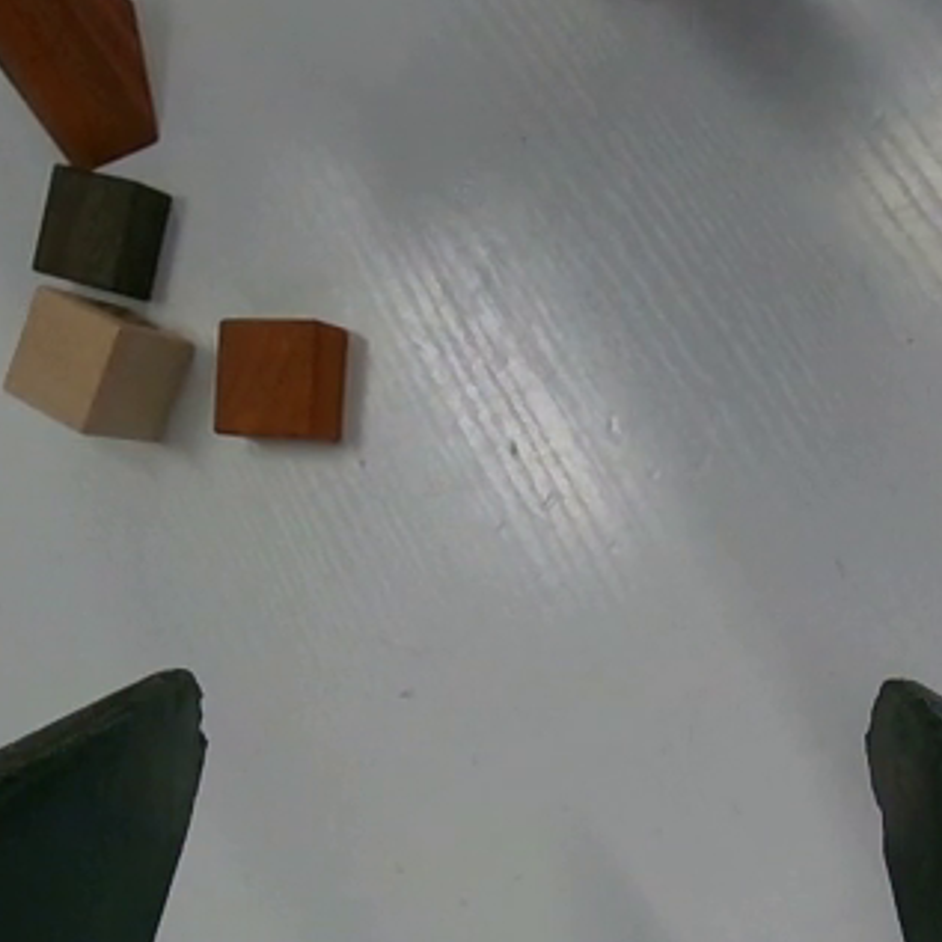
Is it wrong to say that the dark cube at pixel (102, 230) sits right of the reddish cube at pixel (283, 378) from the camera's point of view?
yes
Which would survive longer if the image were gradually cropped from the left: the reddish wedge or the reddish cube at pixel (283, 378)?
the reddish cube
Would swinging the camera left bring the reddish wedge closer to the middle of the image?
yes
